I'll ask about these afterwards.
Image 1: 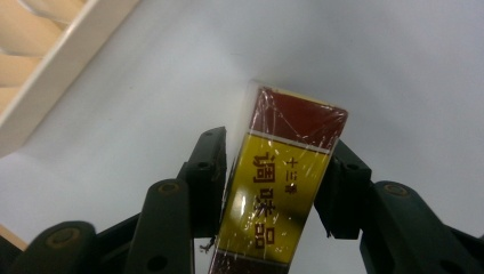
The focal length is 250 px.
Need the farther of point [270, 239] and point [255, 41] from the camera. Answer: point [255, 41]
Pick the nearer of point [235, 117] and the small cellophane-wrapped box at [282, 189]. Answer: the small cellophane-wrapped box at [282, 189]
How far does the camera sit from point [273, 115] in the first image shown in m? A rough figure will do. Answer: ~0.07 m
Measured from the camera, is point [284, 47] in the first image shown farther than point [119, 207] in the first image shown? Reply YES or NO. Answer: NO
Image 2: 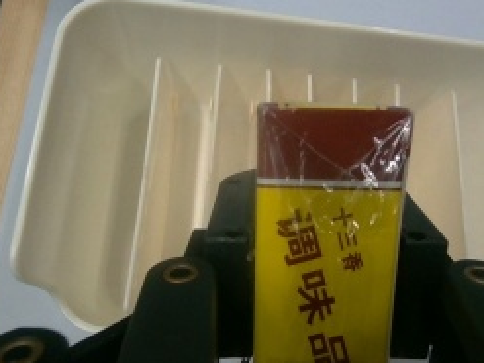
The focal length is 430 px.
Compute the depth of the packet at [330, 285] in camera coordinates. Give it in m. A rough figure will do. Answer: ~0.07 m
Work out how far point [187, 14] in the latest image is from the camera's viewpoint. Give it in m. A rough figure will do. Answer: ~0.19 m
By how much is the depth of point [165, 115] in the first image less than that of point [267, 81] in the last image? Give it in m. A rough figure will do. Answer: 0.04 m
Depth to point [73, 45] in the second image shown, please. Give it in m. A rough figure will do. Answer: ~0.19 m
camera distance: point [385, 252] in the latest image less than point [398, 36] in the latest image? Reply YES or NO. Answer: YES
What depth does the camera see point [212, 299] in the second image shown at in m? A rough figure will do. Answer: ~0.07 m
